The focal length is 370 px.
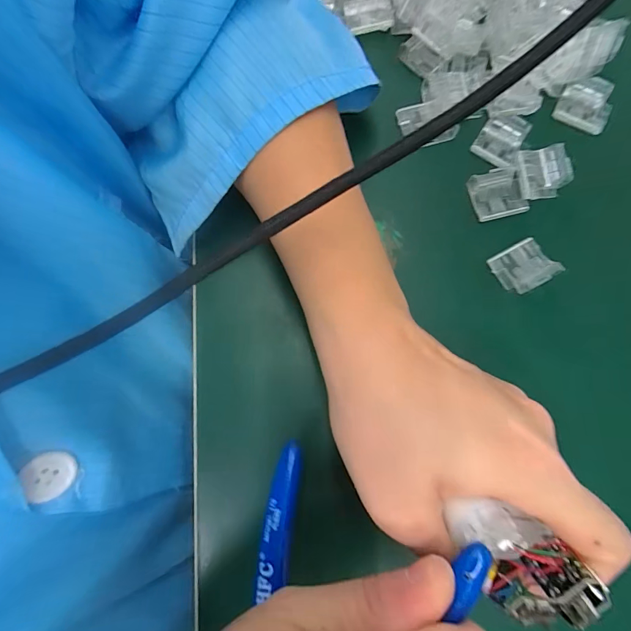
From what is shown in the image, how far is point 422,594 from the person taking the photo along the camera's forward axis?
11.1 centimetres

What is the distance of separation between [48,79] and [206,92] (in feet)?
0.184

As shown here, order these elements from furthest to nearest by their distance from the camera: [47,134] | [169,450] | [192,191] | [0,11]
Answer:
[169,450]
[192,191]
[47,134]
[0,11]

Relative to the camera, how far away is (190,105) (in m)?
0.160

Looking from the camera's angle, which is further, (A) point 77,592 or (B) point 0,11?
(A) point 77,592

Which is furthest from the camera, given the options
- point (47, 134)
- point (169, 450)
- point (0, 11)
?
point (169, 450)

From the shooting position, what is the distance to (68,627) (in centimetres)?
15.3

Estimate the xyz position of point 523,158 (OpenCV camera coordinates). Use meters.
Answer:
(0.118, -0.089, 0.212)

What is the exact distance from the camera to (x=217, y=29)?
0.149 meters

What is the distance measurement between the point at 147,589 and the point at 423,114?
297 mm

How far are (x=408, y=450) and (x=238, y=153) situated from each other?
135 mm

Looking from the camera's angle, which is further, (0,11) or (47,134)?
(47,134)

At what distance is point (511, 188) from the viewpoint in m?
0.215

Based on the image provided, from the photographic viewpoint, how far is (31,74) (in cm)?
12.7

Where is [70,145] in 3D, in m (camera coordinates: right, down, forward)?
(-0.099, -0.069, 0.151)

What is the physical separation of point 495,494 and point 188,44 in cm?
20.1

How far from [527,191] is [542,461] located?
0.157 meters

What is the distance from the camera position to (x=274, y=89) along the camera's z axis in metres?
0.155

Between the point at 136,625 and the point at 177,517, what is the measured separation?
4.7 centimetres

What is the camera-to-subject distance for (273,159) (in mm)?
159

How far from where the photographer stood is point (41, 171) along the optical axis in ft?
0.468

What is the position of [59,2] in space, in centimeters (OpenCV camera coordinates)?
(-8.0, -9.7, 11.6)

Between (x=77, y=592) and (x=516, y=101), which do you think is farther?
(x=516, y=101)
